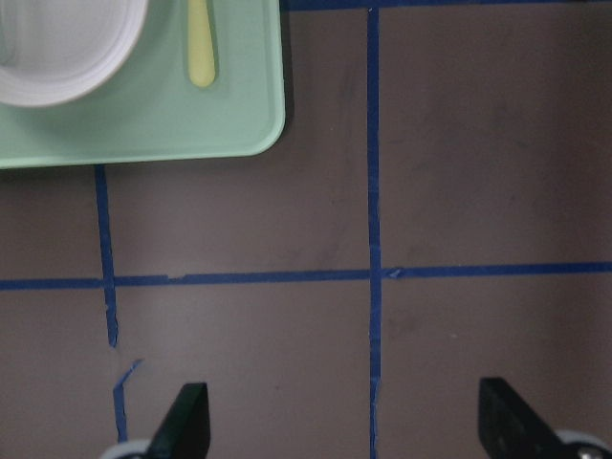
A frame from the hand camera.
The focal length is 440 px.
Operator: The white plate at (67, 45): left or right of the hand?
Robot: left
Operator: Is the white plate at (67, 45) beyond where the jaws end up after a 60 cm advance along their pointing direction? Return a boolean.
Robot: false
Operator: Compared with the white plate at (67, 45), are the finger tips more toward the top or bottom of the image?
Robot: bottom
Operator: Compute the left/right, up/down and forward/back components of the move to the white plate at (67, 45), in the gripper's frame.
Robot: left by 21.9 cm, up by 19.2 cm, forward by 23.5 cm
